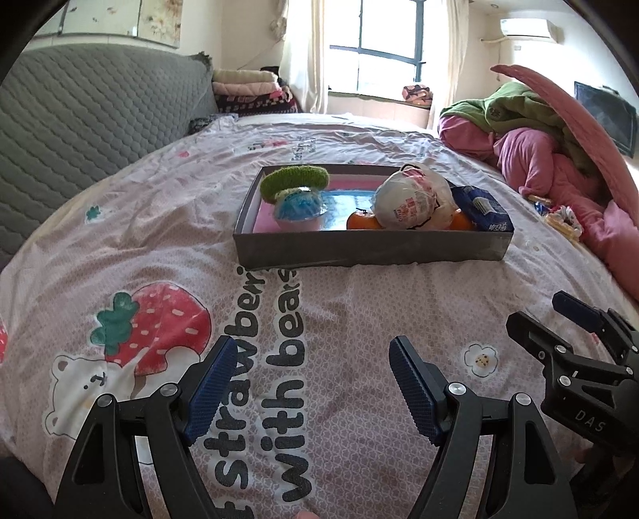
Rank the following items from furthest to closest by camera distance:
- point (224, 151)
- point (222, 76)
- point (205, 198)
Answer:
1. point (222, 76)
2. point (224, 151)
3. point (205, 198)

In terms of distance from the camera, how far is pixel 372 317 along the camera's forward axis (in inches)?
6.59

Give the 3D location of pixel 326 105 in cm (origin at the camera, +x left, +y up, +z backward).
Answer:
(-12.2, 183.6, -224.7)

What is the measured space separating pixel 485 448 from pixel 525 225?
1.368ft

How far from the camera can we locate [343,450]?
0.327 ft

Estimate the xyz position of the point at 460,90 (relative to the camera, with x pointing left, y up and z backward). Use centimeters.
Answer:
(-179.0, 226.7, -201.8)

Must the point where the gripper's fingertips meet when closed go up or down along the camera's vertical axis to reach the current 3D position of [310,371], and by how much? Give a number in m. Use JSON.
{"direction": "down", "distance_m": 0.023}

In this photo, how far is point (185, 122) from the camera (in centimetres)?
98.2

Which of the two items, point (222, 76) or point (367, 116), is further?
point (367, 116)

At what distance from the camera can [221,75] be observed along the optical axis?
4.275 feet

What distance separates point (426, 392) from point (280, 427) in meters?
0.08

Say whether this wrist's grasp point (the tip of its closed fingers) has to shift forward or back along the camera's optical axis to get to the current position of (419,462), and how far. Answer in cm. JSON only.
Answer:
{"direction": "back", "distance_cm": 4.1}

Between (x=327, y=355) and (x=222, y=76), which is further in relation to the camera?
(x=222, y=76)

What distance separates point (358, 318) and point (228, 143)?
65.0 cm

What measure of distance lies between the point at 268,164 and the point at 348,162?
6.59 inches

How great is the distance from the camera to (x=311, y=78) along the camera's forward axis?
1982mm

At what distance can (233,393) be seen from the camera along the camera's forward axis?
0.12 metres

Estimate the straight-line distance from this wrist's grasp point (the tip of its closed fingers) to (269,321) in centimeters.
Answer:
4.4

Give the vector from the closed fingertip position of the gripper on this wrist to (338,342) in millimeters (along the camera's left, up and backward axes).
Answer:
(-15, -9, -23)

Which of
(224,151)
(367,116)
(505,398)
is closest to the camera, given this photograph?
(505,398)

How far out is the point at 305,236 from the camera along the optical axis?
19.6 cm

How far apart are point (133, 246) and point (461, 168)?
744 mm

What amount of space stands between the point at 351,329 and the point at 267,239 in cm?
9.8

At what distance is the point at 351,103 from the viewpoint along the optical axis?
235.1cm

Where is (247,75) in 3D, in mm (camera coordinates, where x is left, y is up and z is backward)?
(514, 1495, -1357)

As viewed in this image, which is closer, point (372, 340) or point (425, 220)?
point (372, 340)

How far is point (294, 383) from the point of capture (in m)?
0.13
